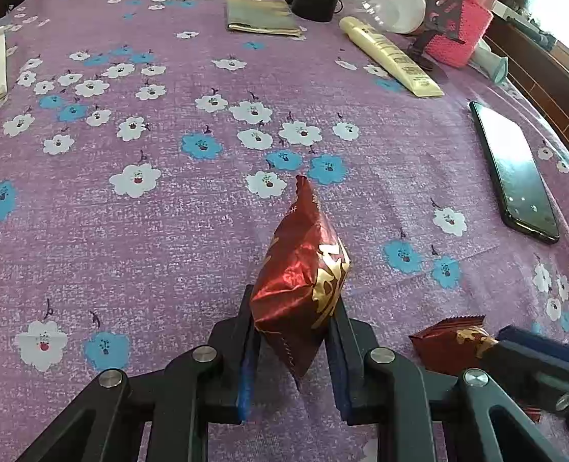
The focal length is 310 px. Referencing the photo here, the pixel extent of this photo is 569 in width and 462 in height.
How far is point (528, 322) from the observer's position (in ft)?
0.494

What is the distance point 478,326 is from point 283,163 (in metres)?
0.136

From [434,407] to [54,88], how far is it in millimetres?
285

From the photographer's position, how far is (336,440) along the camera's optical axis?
10.4 centimetres

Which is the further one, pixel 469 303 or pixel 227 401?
pixel 469 303

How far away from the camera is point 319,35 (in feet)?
1.002

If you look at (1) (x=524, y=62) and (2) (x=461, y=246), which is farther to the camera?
(1) (x=524, y=62)

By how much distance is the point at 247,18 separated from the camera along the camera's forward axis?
282 mm

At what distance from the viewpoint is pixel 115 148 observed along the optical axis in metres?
0.157

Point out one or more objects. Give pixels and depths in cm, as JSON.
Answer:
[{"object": "crinkled red-and-gold foil snack packet", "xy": [303, 283], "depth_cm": 9.0}, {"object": "black phone", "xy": [513, 171], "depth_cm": 22.0}, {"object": "purple flowered tablecloth", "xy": [117, 248], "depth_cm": 12.8}]

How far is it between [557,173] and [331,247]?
331 millimetres

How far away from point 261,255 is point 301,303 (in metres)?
0.058

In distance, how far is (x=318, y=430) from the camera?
4.14 inches

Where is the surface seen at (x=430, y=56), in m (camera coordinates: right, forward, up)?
(0.207, 0.358, 0.244)

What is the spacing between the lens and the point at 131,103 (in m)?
0.179

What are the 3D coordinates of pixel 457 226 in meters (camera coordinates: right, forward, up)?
(0.112, 0.181, 0.001)

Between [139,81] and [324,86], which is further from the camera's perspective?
[324,86]

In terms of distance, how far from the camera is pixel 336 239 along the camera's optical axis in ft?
0.352
